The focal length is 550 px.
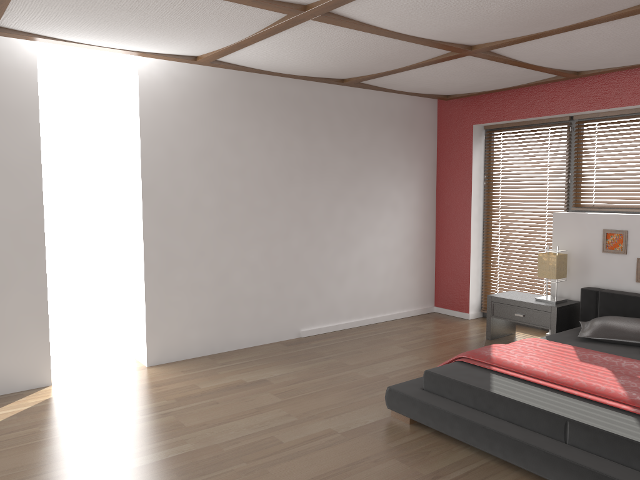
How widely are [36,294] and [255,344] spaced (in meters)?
1.90

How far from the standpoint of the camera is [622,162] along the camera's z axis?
192 inches

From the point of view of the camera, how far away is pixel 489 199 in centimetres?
604

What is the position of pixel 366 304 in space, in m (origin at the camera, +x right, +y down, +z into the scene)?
(0.49, 0.67, 5.82)

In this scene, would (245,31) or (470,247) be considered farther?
(470,247)

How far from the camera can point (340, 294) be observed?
18.4ft

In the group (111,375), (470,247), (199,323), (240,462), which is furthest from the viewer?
(470,247)

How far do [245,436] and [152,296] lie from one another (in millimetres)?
1697

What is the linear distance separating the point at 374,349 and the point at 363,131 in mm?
2190

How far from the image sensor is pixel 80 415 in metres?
3.48

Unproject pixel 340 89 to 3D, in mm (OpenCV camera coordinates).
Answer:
(205, -1479, 5431)

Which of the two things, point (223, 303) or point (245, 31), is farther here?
point (223, 303)

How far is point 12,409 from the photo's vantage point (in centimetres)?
359

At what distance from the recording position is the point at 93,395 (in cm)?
383

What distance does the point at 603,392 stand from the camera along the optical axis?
288 cm

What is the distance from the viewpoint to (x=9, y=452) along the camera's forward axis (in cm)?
299

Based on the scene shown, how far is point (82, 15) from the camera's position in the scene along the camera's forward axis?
2953 mm

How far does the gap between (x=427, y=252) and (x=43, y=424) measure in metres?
4.27

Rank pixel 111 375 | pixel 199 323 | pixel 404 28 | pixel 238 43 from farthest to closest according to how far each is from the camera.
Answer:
pixel 199 323, pixel 111 375, pixel 238 43, pixel 404 28

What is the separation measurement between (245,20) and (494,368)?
2511 mm

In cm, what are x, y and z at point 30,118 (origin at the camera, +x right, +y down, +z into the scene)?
(-200, -84, 383)

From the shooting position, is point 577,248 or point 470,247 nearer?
point 577,248

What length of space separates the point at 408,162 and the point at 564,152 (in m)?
1.56
